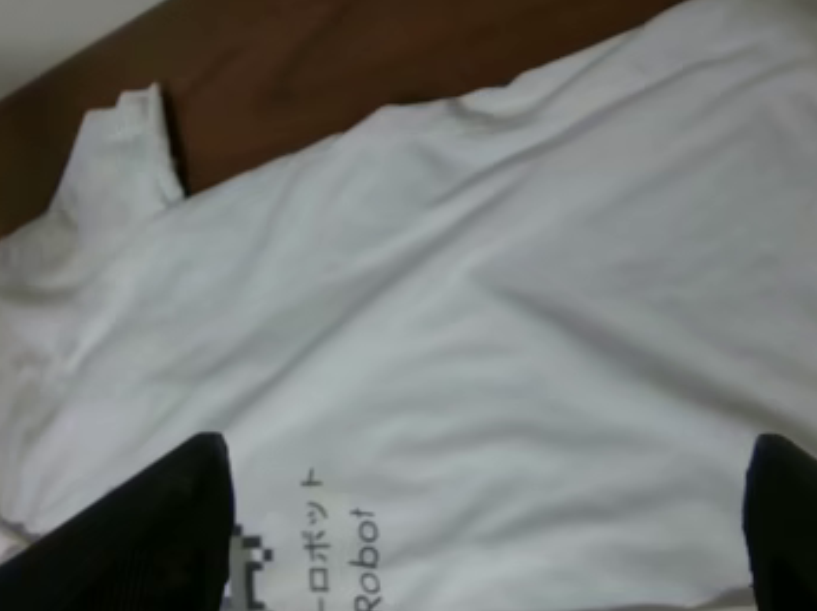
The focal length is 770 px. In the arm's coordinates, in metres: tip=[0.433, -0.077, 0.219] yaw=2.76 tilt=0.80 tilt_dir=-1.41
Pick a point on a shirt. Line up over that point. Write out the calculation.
Shirt: pixel (565, 244)
Going straight down, the gripper lands at: (771, 433)
Error right in the picture ≈ -0.081 m
Error up in the picture ≈ 0.079 m
Picture right, in the arm's axes = (cos(yaw), sin(yaw)) = (cos(2.76), sin(2.76)) = (-0.928, 0.372)
Picture up, in the arm's axes = (-sin(yaw), cos(yaw)) = (-0.372, -0.928)
Move = error right · picture right + error up · picture up = -0.081 · (-0.928, 0.372) + 0.079 · (-0.372, -0.928) = (0.046, -0.103) m
New position = tip + move = (0.433, -0.077) + (0.046, -0.103) = (0.479, -0.180) m
Distance to move = √(0.046² + (-0.103)²) = 0.113 m
Lined up before moving (within 0.02 m)? 0.113 ≥ 0.02, so no
